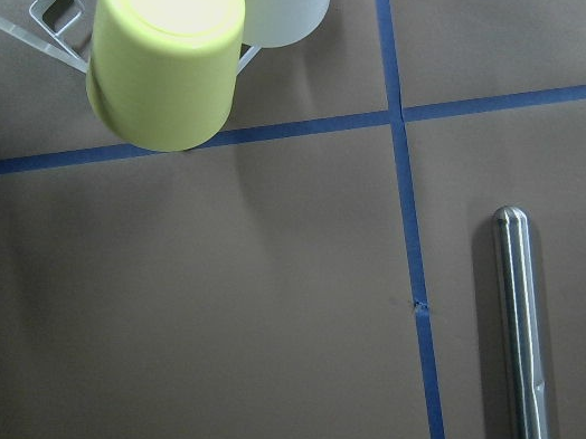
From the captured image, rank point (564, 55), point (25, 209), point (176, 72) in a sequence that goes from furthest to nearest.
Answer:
point (25, 209) > point (564, 55) > point (176, 72)

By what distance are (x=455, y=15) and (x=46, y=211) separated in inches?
12.27

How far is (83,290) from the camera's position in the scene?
367 mm

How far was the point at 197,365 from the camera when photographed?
365 millimetres

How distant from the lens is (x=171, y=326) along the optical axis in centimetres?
36.5

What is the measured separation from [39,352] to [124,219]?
109mm

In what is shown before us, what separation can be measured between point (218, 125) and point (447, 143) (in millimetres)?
164

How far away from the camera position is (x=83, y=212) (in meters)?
0.36

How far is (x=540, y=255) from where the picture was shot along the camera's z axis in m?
0.35

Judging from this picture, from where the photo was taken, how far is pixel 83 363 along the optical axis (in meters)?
0.37

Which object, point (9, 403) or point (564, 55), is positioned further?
point (9, 403)

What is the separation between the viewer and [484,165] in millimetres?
350

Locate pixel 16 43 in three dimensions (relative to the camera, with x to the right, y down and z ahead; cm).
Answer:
(-19.0, -12.2, 36.2)

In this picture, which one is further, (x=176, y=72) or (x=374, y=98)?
(x=374, y=98)

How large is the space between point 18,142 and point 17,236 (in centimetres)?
6.5

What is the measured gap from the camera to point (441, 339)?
1.169 ft

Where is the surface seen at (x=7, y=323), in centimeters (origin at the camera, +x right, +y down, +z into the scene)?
(-19.7, 7.2, 37.0)

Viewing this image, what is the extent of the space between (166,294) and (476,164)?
0.23 metres

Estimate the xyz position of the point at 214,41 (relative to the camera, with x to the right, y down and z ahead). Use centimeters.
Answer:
(-3.1, -7.1, 20.8)

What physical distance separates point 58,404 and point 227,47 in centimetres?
28.7

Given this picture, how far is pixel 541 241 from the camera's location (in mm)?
351

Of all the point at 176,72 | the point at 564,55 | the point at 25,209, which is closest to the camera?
the point at 176,72

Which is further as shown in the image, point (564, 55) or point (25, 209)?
point (25, 209)
